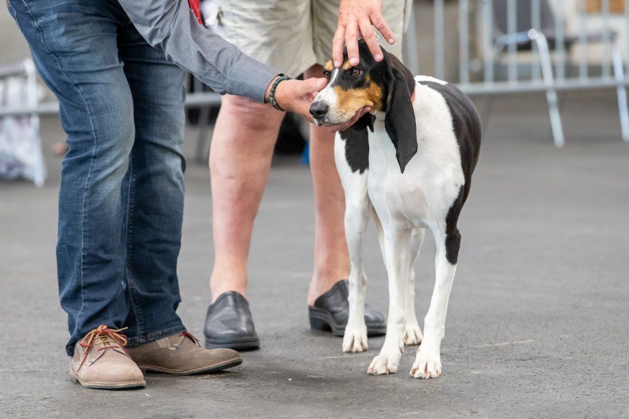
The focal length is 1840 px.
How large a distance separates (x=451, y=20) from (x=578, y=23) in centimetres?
359

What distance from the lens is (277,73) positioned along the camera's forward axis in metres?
4.36

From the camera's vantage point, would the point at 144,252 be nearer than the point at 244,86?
No

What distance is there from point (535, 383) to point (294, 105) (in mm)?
949

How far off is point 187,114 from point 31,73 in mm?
3496

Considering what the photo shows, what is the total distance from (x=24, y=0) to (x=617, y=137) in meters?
12.8

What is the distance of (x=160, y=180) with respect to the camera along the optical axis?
16.5ft

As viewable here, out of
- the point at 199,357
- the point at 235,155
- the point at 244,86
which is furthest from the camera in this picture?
the point at 235,155

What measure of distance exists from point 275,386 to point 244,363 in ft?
1.71

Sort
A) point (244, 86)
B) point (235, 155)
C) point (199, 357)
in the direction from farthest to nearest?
point (235, 155) > point (199, 357) > point (244, 86)

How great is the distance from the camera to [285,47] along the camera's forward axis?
18.6 ft

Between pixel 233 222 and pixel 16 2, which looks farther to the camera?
pixel 233 222

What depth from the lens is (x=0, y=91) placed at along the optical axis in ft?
46.7

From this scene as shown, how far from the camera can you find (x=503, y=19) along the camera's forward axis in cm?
1766

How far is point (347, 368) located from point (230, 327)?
1.97 ft

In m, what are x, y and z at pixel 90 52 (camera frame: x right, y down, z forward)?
(-0.55, -0.38, 4.50)

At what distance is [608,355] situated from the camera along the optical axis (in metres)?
5.04

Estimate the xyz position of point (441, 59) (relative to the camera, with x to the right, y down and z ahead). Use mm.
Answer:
(1123, -1324, 16297)

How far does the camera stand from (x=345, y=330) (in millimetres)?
5527

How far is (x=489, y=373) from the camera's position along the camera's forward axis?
479 cm

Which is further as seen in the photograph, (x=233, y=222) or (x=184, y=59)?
(x=233, y=222)

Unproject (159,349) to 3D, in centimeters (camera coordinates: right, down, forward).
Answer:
(-43, 38, 505)

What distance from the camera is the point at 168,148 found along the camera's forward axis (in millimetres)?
5066
